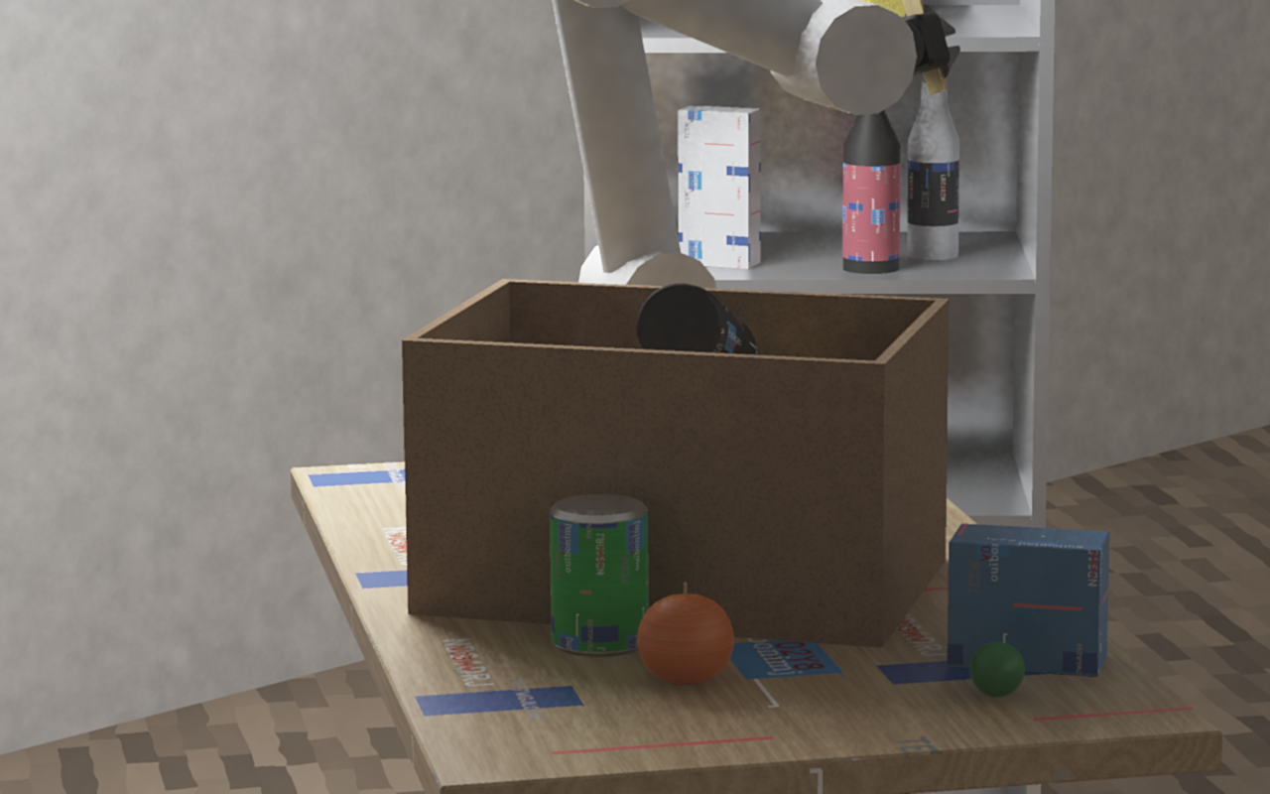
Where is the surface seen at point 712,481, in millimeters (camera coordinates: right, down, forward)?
(59, 65, 2782)

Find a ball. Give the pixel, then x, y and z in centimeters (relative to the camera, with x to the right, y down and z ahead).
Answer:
[997,669], at (26.1, 19.6, 262.9)

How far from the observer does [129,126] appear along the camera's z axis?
5194 millimetres

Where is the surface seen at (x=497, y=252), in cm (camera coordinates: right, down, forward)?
(-21.5, -22.5, 571.1)

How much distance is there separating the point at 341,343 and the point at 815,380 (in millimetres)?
2840

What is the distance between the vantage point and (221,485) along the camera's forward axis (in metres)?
5.408

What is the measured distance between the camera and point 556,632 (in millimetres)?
2768

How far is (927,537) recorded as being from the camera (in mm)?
2932

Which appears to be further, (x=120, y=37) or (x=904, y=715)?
(x=120, y=37)

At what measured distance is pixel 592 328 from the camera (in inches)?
120.02

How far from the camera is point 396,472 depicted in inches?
131.10

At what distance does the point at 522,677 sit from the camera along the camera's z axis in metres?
2.706

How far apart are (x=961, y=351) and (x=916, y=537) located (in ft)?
5.357

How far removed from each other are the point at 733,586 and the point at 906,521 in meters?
0.151

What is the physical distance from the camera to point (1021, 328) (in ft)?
14.364

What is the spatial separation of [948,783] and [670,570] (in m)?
0.358
